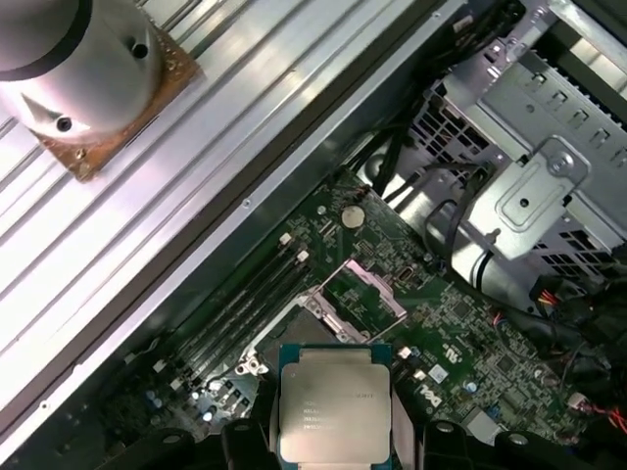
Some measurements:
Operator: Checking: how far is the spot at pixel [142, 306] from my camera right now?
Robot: ~7.3 in
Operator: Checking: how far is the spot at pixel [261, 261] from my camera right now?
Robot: ~13.2 in
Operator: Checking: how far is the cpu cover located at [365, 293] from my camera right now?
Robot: ~13.2 in
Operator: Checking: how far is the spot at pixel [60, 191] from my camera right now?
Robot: ~14.3 in
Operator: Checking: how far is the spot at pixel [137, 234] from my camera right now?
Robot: ~14.3 in
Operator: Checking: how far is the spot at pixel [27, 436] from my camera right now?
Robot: ~7.2 in
